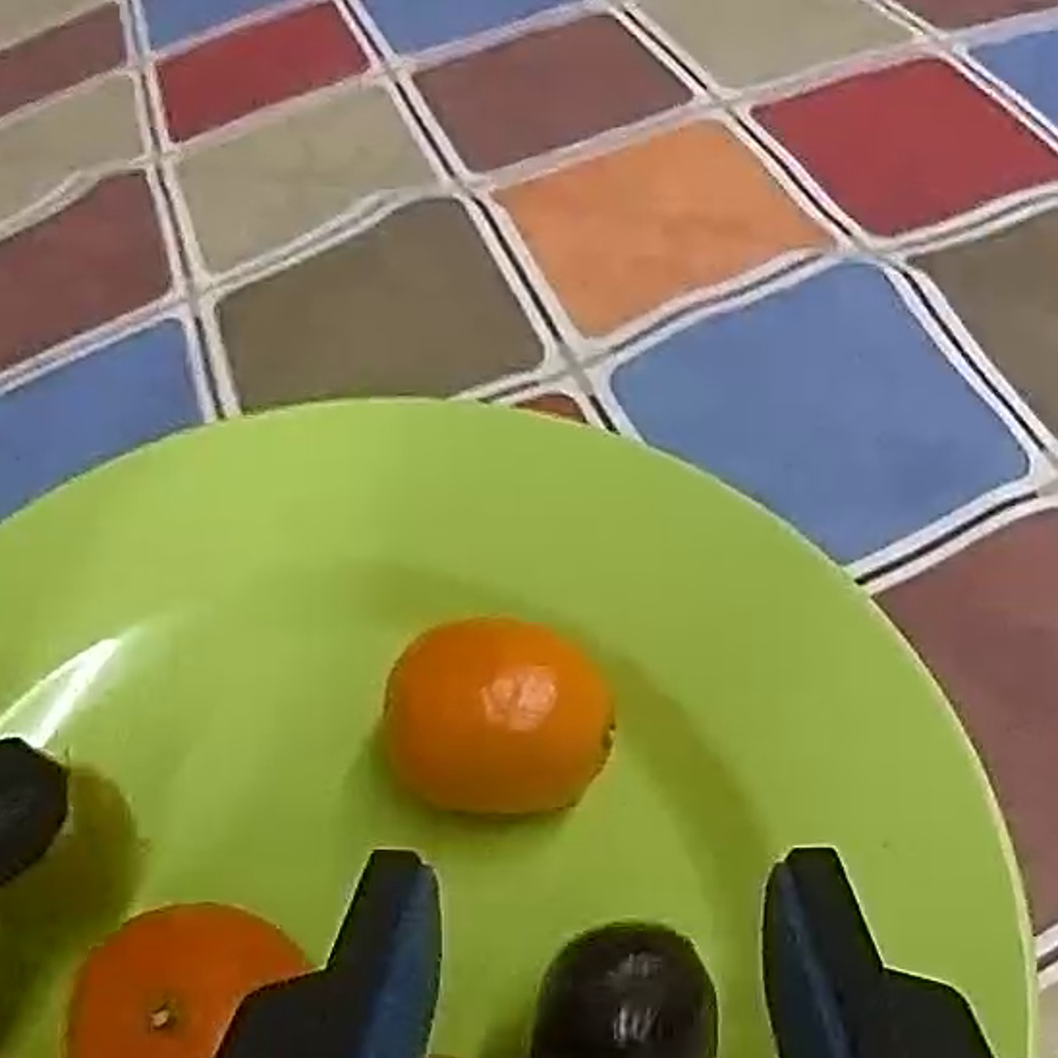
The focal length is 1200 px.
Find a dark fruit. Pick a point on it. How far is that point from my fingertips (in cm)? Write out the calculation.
Where the fingertips would meet: pixel (611, 891), depth ≈ 12.9 cm
Dark fruit: pixel (624, 1030), depth ≈ 14.3 cm
Ahead = object depth − fingertip depth = 14.3 − 12.9 = 1.4 cm
Right of the fingertips ≈ 0.2 cm
Down from the fingertips ≈ 2.3 cm
Distance = √(ahead² + right² + down²) = √(1.4² + 0.2² + 2.3²) = 2.7 cm
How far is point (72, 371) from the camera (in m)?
0.28
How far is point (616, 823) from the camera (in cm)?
18.6
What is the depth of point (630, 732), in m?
0.19
